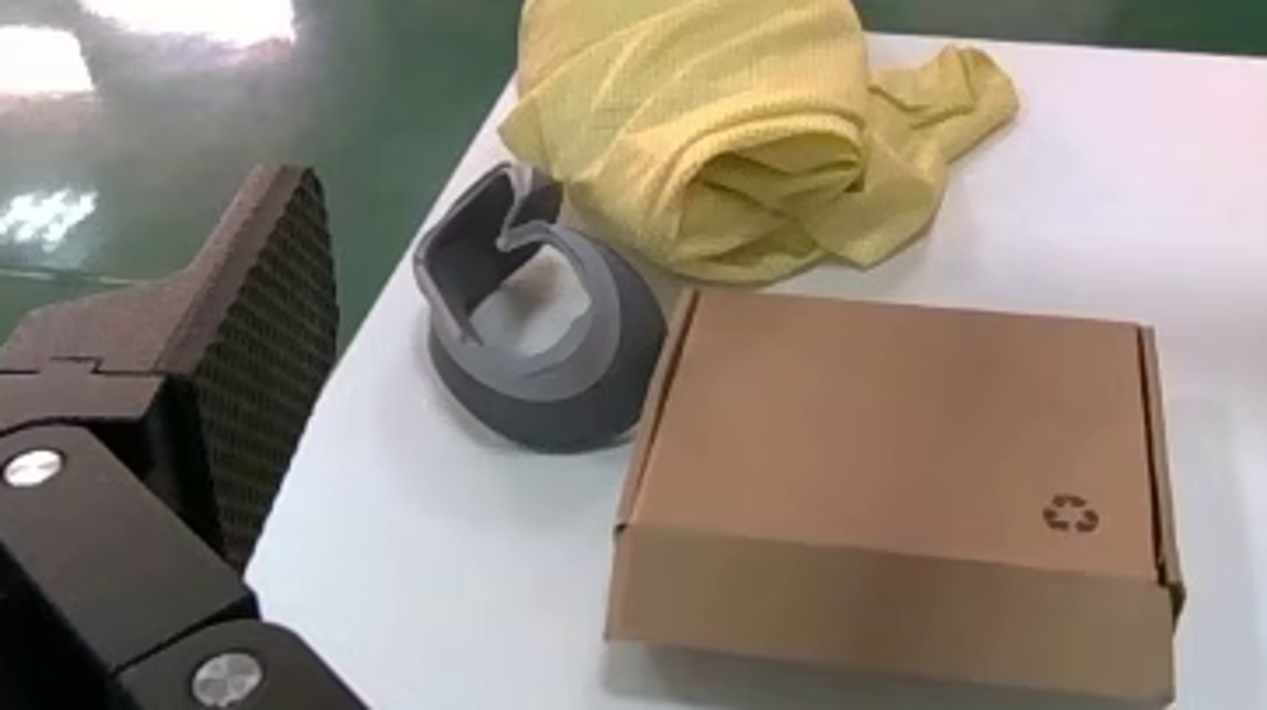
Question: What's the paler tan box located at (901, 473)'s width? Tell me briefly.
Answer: It measures about 233 millimeters.

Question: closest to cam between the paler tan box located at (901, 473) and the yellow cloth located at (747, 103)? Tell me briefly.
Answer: Going with the paler tan box.

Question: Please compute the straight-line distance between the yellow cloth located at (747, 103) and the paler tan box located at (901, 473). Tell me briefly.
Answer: 312 millimeters

